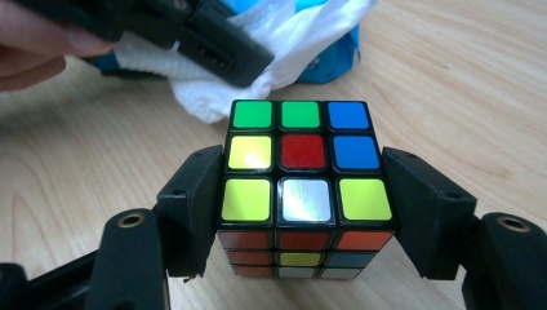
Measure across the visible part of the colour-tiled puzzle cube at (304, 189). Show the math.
Real size: about 4.6 cm
Edge pixels: (222, 189), (386, 189)
Size in pixels = 386 - 222 = 164 px
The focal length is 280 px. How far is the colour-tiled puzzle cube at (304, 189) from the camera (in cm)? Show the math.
Distance = focal length * real size / size in pixels = 280 * 4.6 / 164 = 7.9 cm
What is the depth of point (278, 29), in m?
0.128
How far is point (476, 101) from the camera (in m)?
0.192
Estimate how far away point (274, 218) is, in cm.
7.4
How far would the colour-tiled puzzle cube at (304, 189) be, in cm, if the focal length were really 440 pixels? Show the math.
Distance = focal length * real size / size in pixels = 440 * 4.6 / 164 = 12.3 cm
